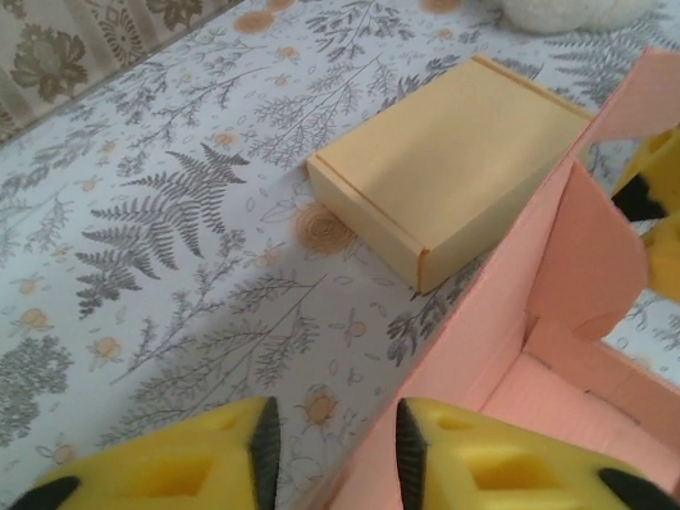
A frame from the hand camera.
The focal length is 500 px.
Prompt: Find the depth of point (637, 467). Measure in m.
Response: 0.231 meters

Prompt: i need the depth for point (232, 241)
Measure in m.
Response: 0.331 meters

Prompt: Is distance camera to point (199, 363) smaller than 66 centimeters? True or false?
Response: True

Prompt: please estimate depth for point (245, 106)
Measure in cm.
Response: 40.8 centimeters

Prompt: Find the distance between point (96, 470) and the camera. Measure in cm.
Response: 6.6 centimeters

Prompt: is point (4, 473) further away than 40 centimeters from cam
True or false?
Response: False

